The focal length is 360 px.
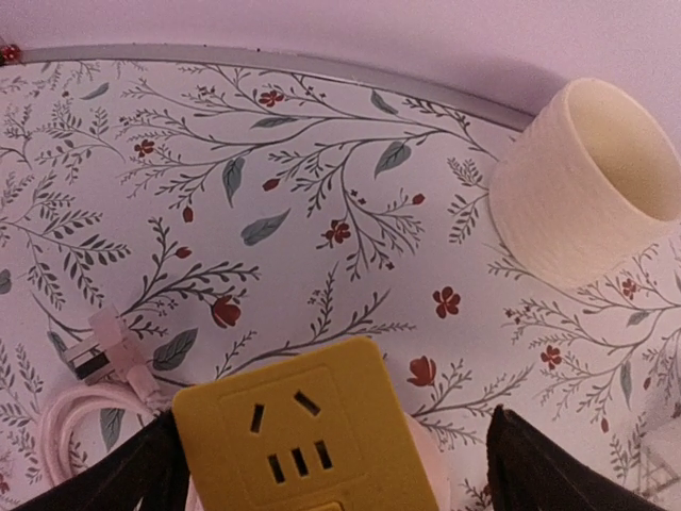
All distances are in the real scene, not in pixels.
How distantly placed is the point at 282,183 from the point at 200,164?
5.5cm

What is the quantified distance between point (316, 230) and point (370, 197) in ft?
0.124

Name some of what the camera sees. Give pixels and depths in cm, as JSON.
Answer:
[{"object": "yellow socket block", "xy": [303, 426], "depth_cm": 8.4}]

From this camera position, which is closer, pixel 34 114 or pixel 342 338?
pixel 342 338

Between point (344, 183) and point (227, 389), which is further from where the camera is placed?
point (344, 183)

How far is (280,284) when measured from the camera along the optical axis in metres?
0.187

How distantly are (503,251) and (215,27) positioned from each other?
0.277 metres

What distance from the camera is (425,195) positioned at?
0.211 metres

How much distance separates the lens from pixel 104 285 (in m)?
0.180

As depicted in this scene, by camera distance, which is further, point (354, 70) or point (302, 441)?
point (354, 70)

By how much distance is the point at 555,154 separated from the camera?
14.4cm

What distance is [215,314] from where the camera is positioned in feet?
0.588

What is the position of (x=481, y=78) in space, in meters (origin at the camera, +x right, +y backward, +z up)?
(0.111, -0.243, 0.133)

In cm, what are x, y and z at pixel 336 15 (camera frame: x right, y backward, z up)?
(0.0, -22.4, 17.0)

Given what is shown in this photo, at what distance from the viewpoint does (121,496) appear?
0.183ft

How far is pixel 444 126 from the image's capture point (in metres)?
0.232

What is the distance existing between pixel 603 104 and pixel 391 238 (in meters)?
0.147

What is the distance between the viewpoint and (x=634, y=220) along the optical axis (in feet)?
0.401
